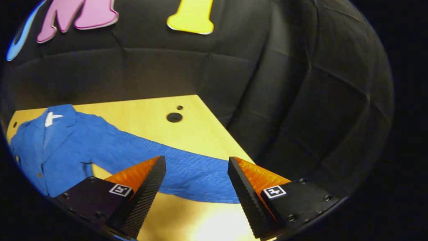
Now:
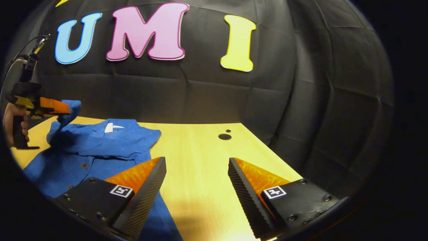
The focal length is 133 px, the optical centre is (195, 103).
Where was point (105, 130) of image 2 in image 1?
[46, 124]
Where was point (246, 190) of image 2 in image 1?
on the gripper
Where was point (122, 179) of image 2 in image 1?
on the gripper
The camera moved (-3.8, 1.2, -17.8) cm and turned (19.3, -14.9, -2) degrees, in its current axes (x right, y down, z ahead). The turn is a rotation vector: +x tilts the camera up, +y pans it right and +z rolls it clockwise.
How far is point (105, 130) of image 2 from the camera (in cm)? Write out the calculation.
Same point in image 1: (46, 124)
Lens distortion: too large to triangulate
Depth ≈ 44.3 cm
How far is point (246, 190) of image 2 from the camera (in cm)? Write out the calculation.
Same point in image 1: it moves with the camera, so can't triangulate
Depth ≈ 7.4 cm
